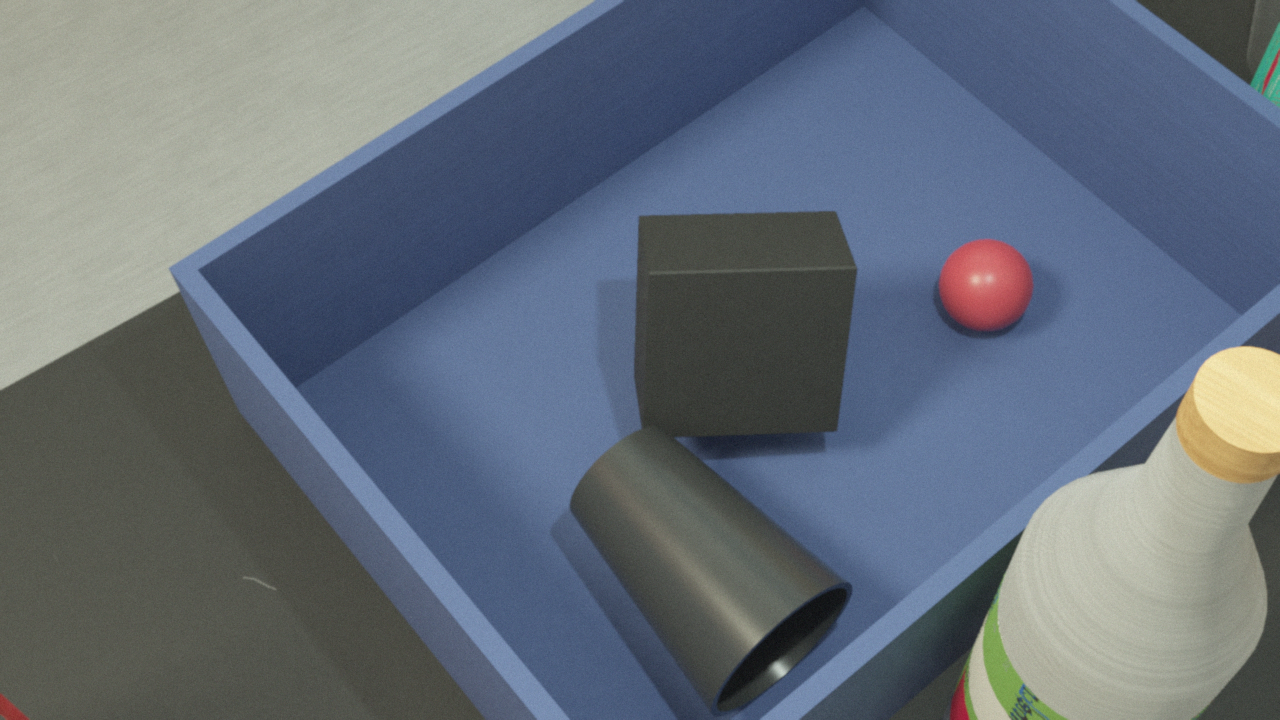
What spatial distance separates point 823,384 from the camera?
68.2 cm

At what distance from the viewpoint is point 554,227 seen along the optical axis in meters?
0.79

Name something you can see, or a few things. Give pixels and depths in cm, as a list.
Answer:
- ball (986, 285): 72.4 cm
- box (742, 322): 65.9 cm

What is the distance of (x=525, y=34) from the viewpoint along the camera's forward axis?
181.4 centimetres

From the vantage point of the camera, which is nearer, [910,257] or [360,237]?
[360,237]

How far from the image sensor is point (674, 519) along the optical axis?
636 mm

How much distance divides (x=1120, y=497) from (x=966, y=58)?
0.41 metres

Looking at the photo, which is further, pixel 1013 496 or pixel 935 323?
pixel 935 323

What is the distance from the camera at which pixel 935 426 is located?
732 millimetres

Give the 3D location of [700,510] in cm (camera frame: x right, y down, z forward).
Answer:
(2.4, 6.0, 63.7)

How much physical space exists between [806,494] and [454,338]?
0.18m

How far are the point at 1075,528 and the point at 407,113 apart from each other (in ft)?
4.52

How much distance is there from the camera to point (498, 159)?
0.73 metres

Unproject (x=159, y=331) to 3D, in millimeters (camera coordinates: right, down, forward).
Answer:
(-231, -14, 771)

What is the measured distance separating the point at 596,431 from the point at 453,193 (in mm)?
126

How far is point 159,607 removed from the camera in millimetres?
699

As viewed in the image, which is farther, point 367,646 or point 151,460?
point 151,460

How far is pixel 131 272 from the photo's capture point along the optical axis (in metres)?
1.66
